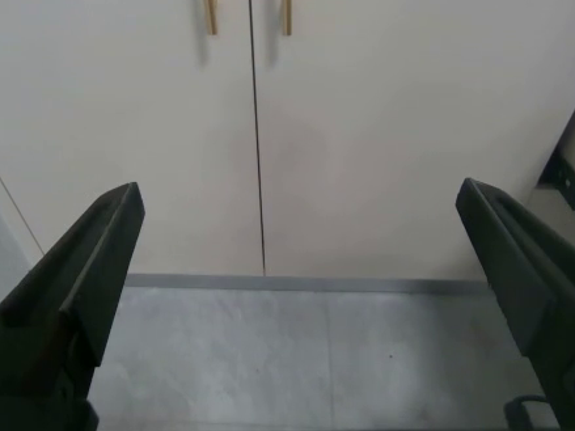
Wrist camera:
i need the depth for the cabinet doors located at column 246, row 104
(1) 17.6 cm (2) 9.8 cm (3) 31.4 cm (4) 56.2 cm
(4)
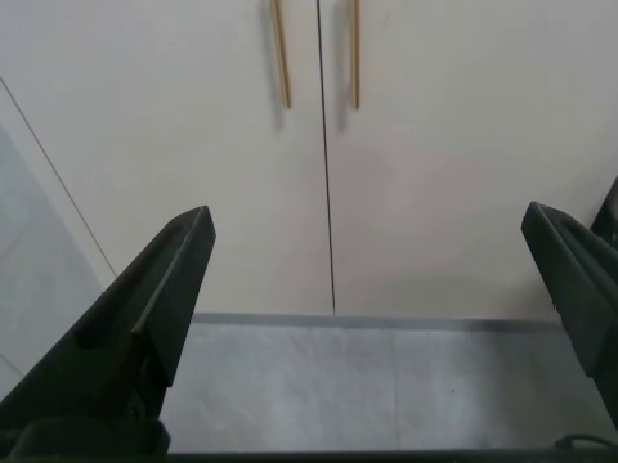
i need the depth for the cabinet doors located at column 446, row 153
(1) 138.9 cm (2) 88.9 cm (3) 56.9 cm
(3)
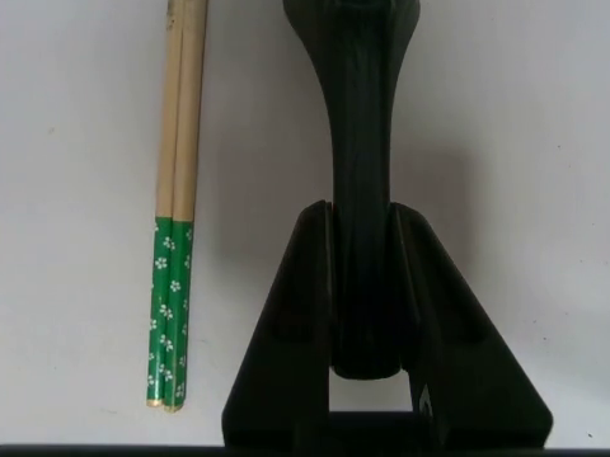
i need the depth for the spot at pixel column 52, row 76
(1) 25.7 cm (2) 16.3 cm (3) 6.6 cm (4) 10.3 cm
(2)
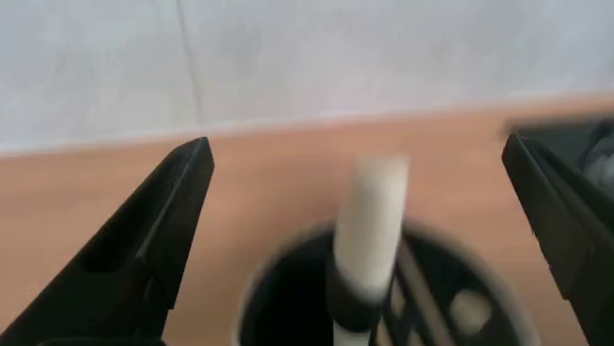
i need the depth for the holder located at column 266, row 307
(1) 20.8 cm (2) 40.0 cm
(1)
